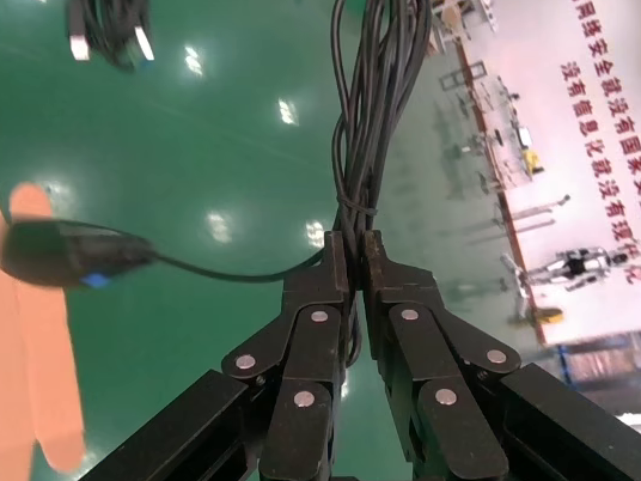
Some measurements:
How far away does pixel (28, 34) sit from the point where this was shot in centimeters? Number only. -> 64
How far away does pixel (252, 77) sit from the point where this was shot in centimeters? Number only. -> 112
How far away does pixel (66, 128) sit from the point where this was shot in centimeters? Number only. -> 65
